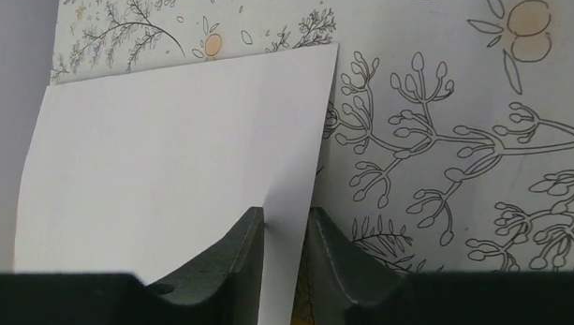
1. Depth to the spot at pixel (496,206), please. (Unit: inches)
4.4
2. Length of the straight line joining the spot at pixel (68,135) and the spot at pixel (102,199)? (Unit: inches)
2.9
3. What depth would a depth sensor at the camera report for the spot at pixel (552,7)? (Unit: inches)
4.1
4. Depth check: is the spot at pixel (426,62) in front of the spot at pixel (259,43) from the camera's point of view? Reply YES or NO.
YES.
5. Need depth of the spot at pixel (306,154) from the camera. (Unit: inches)
6.1
6. Give me the range from the camera to the spot at pixel (68,135). (Unit: inches)
11.7
7. I'm checking: the spot at pixel (102,199) further than 8 inches from the camera? Reply YES or NO.
YES.
